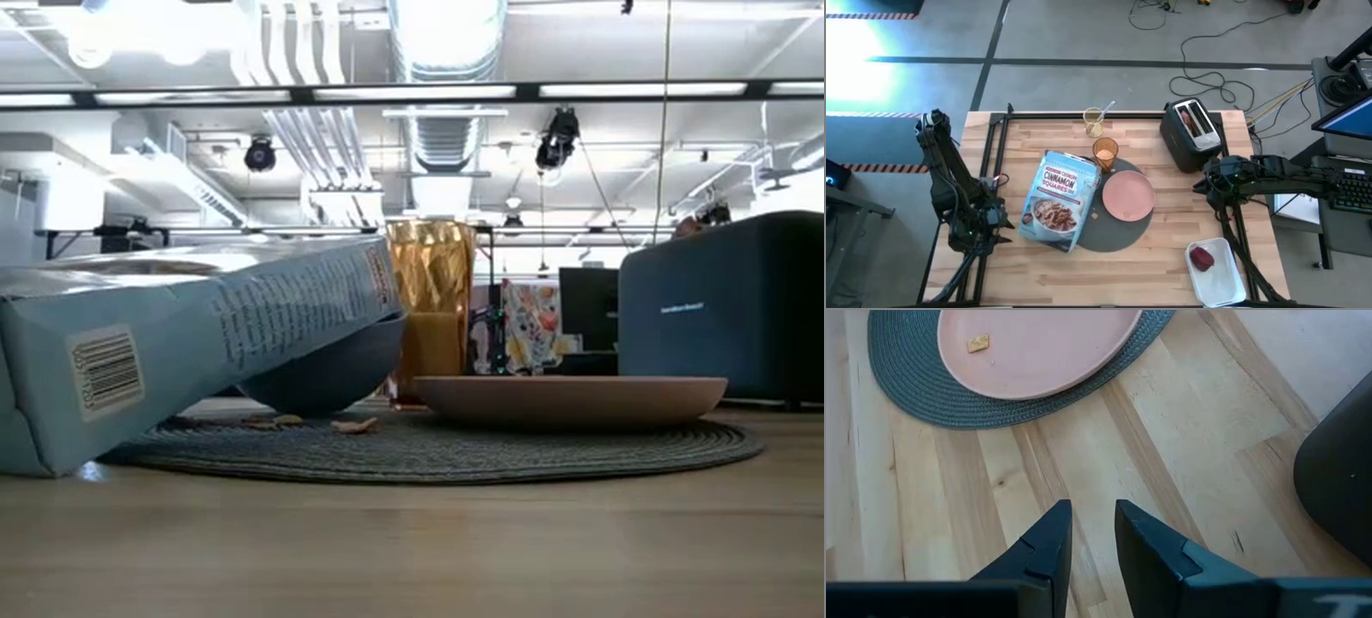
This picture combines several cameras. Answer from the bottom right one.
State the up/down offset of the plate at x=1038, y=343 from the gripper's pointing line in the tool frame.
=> 2.3 inches up
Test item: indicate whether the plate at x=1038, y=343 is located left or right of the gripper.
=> left
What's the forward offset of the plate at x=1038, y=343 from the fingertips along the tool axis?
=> approximately 8.0 inches
